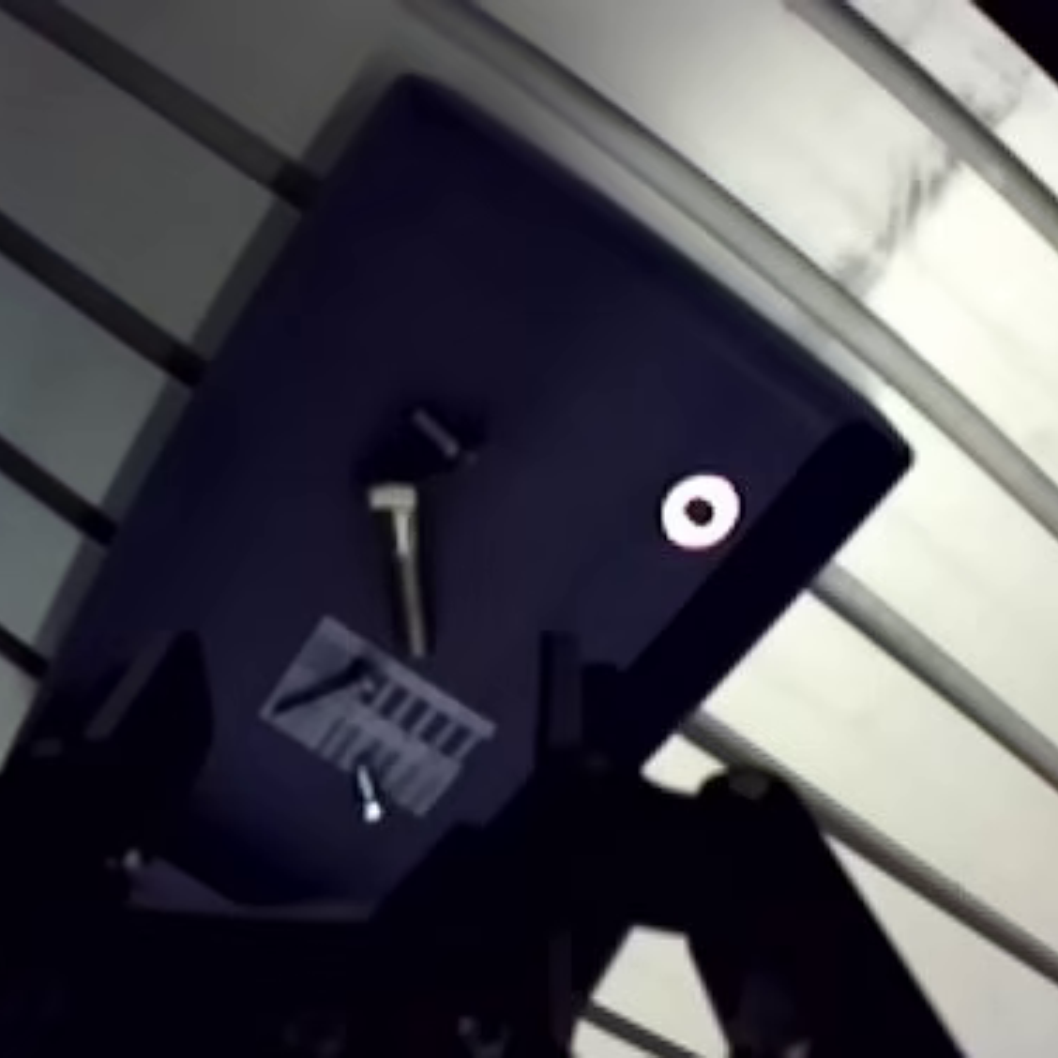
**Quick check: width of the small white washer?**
0.017 m

